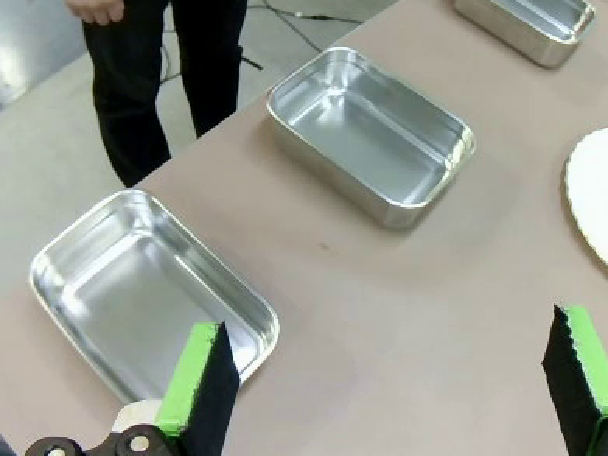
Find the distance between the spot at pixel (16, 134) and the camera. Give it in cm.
Roughly 159.9 cm
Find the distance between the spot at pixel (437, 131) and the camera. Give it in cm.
Roughly 53.8 cm
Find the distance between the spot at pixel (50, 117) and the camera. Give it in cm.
Roughly 163.7 cm
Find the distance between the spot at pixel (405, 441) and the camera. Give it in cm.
Roughly 42.6 cm
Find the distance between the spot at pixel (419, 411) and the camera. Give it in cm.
Roughly 43.9 cm
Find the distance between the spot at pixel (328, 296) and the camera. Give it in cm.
Roughly 48.3 cm
